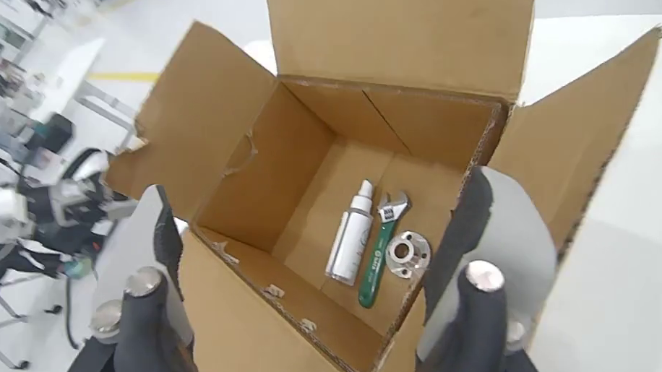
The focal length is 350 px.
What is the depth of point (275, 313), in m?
0.29
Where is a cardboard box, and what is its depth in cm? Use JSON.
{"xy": [400, 43], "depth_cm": 30.0}
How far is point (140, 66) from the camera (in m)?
3.11
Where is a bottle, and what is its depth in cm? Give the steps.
Position in the image: (351, 239)
Endpoints: (338, 280), (369, 181)
Size in the image = √((369 − 338)² + (280 − 181)²) = 104 px
Actual size ≈ 13.6 cm
Depth = focal length × actual size / size in the image = 350 × 13.6 / 104 = 45.8 cm
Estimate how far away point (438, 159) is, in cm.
43.0
